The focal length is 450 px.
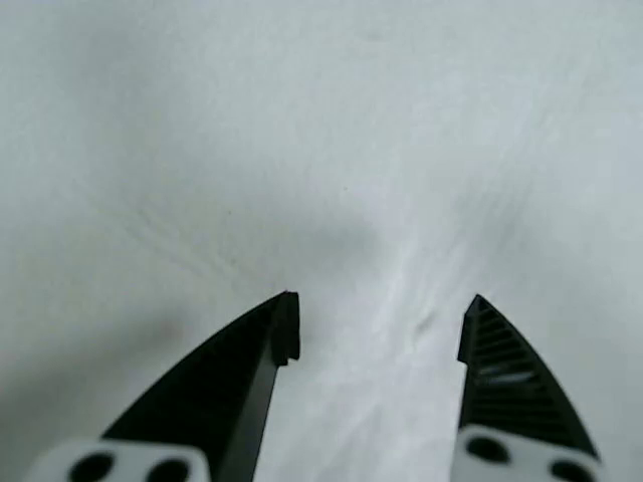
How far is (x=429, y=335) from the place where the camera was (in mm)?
166

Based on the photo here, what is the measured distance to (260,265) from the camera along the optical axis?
16.9 centimetres

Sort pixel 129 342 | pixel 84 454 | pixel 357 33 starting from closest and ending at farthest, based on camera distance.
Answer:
1. pixel 84 454
2. pixel 129 342
3. pixel 357 33

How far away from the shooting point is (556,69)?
0.202 m

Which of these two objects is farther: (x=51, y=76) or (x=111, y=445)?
(x=51, y=76)

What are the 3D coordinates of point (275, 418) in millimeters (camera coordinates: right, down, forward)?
(-16, 60, 155)

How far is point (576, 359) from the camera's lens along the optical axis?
0.548ft

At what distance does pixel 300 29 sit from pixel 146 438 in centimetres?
17.6

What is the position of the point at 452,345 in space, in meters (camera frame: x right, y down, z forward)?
(0.047, 0.038, 0.165)

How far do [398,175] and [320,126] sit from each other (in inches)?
1.49

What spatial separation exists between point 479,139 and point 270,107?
0.088 meters

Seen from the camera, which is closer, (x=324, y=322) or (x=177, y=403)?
(x=177, y=403)

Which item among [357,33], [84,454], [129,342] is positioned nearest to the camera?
[84,454]

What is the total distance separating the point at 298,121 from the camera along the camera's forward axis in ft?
0.613

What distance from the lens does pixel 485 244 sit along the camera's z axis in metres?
0.177

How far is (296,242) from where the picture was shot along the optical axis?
173 mm

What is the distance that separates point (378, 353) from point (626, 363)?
93mm

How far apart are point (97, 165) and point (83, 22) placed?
6.8cm

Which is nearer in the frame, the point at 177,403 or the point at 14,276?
the point at 177,403

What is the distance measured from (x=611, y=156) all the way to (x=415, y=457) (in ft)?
0.482

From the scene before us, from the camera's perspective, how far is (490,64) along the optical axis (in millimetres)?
201

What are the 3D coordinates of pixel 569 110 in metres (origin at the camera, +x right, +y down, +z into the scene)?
(0.107, -0.056, 0.197)

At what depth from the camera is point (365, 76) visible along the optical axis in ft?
0.640
